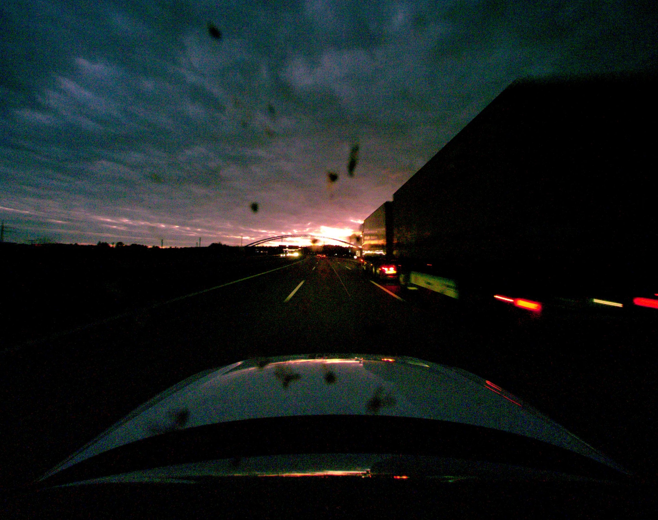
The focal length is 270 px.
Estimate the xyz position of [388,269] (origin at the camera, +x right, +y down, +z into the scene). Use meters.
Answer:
(2.71, 0.42, 12.41)

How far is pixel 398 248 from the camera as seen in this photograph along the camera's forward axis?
1181 cm

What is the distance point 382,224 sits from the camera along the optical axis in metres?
13.4

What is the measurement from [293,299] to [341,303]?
1731mm

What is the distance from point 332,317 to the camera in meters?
6.47

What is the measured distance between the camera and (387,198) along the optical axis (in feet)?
39.8

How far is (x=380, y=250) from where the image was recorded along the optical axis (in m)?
14.2

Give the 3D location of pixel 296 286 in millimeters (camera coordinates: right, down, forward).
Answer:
(-1553, 1227, 12765)

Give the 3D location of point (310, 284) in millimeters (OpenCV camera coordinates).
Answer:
(-917, 1214, 13313)

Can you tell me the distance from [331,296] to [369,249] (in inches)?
342

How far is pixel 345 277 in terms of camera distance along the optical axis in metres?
17.1

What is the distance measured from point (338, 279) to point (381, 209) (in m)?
4.85

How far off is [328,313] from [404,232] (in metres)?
4.46

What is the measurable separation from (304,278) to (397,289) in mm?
6996

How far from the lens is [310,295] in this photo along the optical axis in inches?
386

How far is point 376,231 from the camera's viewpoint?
15.1 metres

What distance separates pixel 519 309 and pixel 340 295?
6.28 meters

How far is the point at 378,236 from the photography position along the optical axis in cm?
1441

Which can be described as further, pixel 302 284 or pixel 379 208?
pixel 379 208
